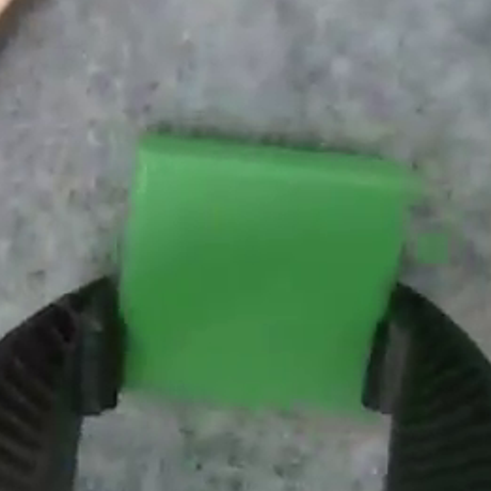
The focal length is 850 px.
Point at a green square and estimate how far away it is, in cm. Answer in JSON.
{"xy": [264, 249], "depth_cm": 10.5}
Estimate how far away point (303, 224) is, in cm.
10.4
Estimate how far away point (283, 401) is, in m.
0.114
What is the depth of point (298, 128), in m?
0.111
